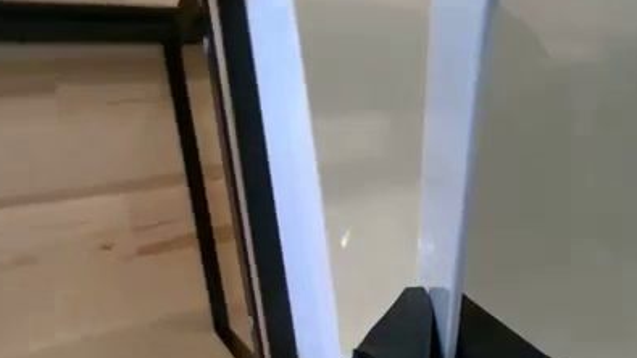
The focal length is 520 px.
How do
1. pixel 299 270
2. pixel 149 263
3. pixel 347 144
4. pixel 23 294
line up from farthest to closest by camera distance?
pixel 149 263
pixel 23 294
pixel 347 144
pixel 299 270

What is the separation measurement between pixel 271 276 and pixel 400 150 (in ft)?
0.333

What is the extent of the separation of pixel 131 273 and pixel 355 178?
0.613ft

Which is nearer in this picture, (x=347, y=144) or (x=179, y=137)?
(x=347, y=144)

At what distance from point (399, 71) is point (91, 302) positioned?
0.244 meters

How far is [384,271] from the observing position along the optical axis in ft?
0.872

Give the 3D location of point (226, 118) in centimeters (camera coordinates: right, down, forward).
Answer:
(-3.9, -2.6, 24.0)

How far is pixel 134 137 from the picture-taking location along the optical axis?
371 mm

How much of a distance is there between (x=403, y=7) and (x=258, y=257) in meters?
0.140

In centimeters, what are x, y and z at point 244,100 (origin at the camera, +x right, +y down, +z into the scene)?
(-2.8, -3.0, 21.6)

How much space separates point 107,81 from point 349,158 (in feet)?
0.637

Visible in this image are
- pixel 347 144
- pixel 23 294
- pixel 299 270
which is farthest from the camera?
pixel 23 294

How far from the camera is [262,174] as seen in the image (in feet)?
0.708

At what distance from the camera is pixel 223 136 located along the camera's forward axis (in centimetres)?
25.5

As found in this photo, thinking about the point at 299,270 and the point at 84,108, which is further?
the point at 84,108

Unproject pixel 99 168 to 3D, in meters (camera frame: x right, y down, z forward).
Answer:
(-0.139, -0.006, 0.361)

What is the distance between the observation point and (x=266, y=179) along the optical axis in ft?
0.707

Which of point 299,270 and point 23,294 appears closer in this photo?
point 299,270

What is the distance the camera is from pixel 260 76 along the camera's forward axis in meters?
0.211

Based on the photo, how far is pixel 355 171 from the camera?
0.849 feet

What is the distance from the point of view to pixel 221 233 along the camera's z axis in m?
0.390

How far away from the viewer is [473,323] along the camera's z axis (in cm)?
8.2
